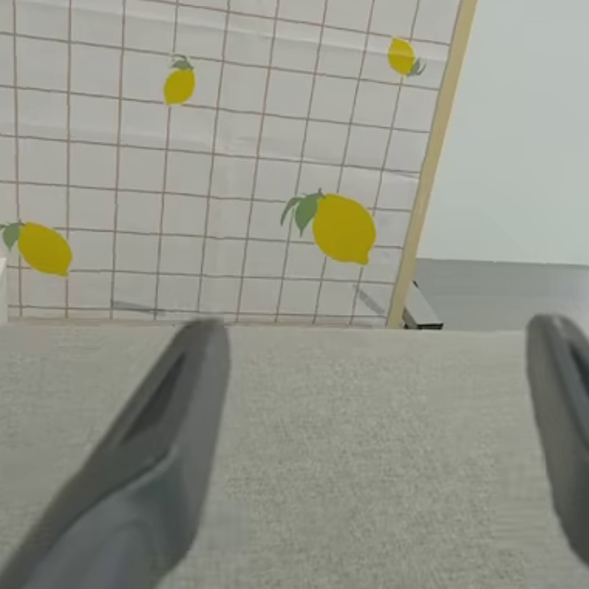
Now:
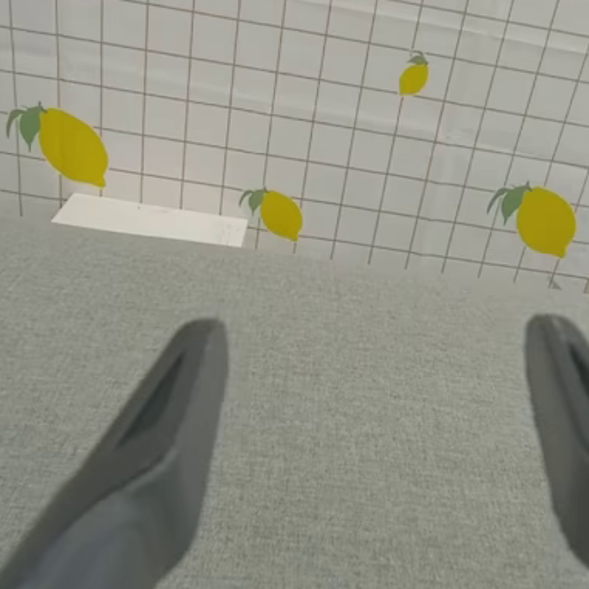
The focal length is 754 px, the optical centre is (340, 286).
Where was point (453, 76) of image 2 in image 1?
[224, 81]
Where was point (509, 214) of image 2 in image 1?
[304, 224]
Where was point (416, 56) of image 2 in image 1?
[179, 60]
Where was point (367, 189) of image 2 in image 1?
[143, 212]
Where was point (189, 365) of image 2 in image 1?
on the gripper
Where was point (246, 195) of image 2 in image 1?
out of view
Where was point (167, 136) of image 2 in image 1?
out of view
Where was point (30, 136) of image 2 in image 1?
out of view
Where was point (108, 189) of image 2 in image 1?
out of view
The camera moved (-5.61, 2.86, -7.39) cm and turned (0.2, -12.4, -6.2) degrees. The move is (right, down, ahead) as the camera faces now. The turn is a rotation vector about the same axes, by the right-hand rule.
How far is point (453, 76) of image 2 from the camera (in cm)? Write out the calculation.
Same point in image 1: (224, 81)
Lens distortion: small
Corrected for the turn = (224, 81) rotated by (-0.2, 12.4, 6.2) degrees = (410, 83)
Shift in x = 410 - 453 = -43 px
Pixels from centre = 410 - 340 = 70 px
Depth = (focal length · move right - pixels from centre · move ahead) / shift = (754 · (-5.61) - 70 · (-7.39)) / (-43) = (-4229.94 - (-517.3)) / (-43) = -3712.64 / (-43) = 86.3 cm
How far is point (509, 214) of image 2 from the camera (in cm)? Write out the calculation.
Same point in image 1: (304, 224)
Lens distortion: small
Corrected for the turn = (304, 224) rotated by (-0.2, 12.4, 6.2) degrees = (475, 231)
Shift in x = 475 - 509 = -34 px
Pixels from centre = 475 - 340 = 135 px
Depth = (focal length · move right - pixels from centre · move ahead) / shift = (754 · (-5.61) - 135 · (-7.39)) / (-34) = (-4229.94 - (-997.65)) / (-34) = -3232.29 / (-34) = 95.1 cm
